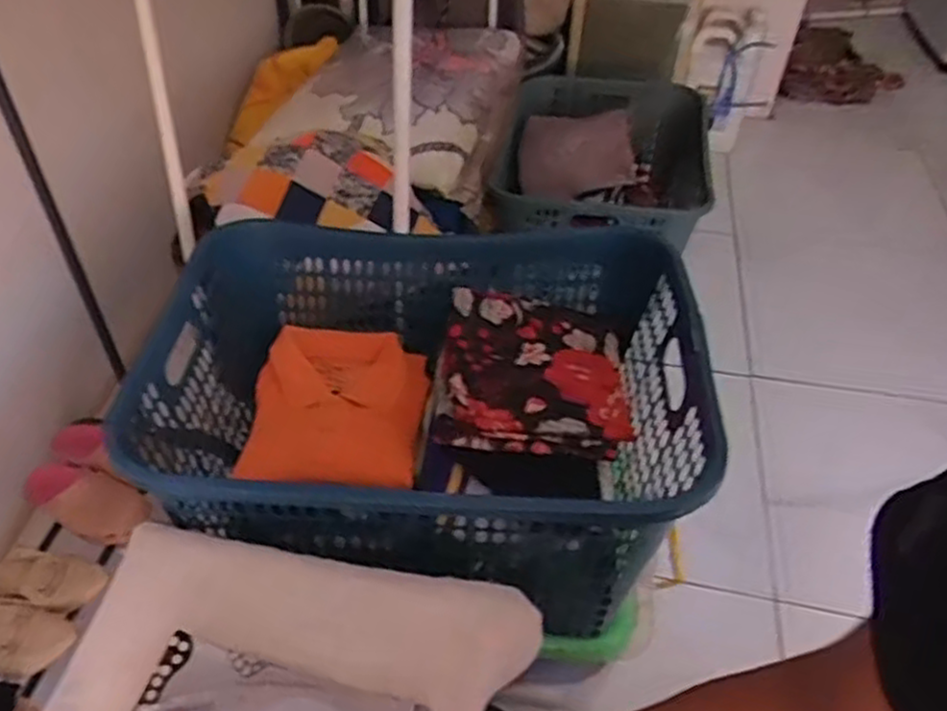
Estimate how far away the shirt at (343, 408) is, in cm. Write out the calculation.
Endpoints: (255, 406), (425, 406)
Actual size ≈ 21.3 cm
Apparent size = 425 - 255 = 170 px
Focal length ≈ 760 px
Distance = focal length * actual size / apparent size = 760 * 21.3 / 170 = 95.2 cm
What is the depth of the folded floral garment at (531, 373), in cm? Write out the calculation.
Endpoints: (429, 428), (634, 428)
Actual size ≈ 23.7 cm
Apparent size = 634 - 429 = 205 px
Distance = focal length * actual size / apparent size = 760 * 23.7 / 205 = 87.9 cm
